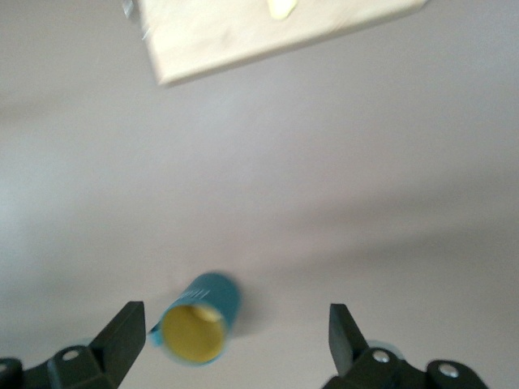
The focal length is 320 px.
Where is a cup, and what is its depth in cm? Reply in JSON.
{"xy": [193, 328], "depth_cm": 40.5}
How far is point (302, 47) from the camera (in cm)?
38.5
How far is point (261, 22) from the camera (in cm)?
37.9
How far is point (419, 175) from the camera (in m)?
0.388
